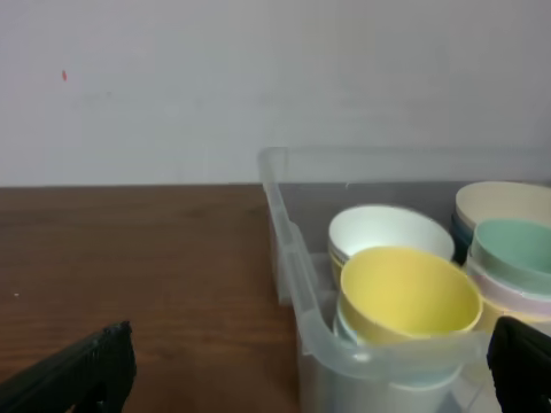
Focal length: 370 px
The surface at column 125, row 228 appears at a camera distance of 49.4 centimeters.
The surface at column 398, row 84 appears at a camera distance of 57.2 centimeters.
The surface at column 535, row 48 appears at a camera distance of 56.3 centimeters.
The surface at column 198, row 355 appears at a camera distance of 31.6 centimeters.
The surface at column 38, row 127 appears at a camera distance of 56.2 centimeters.
